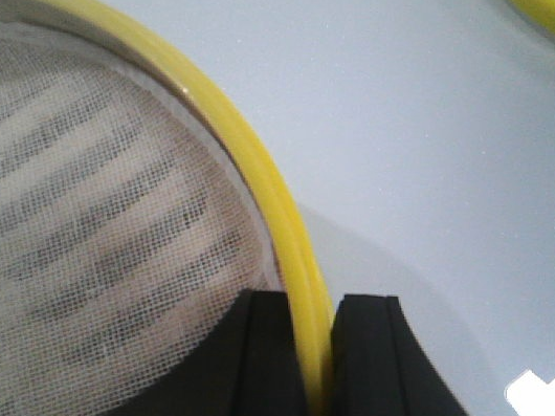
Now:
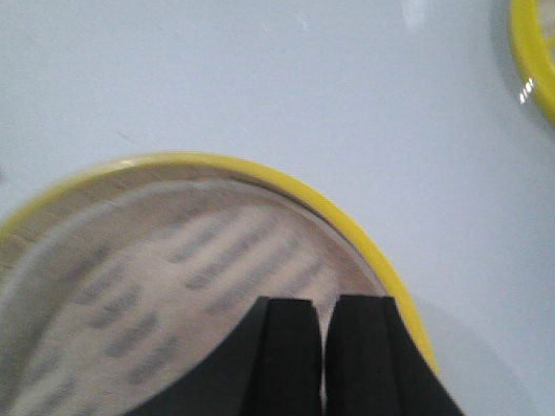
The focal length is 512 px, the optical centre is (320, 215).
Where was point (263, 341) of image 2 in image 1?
on the gripper
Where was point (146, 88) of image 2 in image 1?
out of view
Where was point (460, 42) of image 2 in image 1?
out of view
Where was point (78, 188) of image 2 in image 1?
out of view
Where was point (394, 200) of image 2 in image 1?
[300, 93]
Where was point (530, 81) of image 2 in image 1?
out of view
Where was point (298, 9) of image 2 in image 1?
out of view
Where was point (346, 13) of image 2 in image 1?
out of view
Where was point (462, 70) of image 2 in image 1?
out of view
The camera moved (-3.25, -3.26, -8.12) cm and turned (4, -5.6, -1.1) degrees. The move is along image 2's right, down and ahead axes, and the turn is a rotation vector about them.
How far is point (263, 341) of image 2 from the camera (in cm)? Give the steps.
In image 1: it moves with the camera, so can't triangulate
Depth by eye ≈ 9.7 cm
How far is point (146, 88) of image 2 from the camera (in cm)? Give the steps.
In image 1: out of view, so can't triangulate
Depth by eye ≈ 39.1 cm
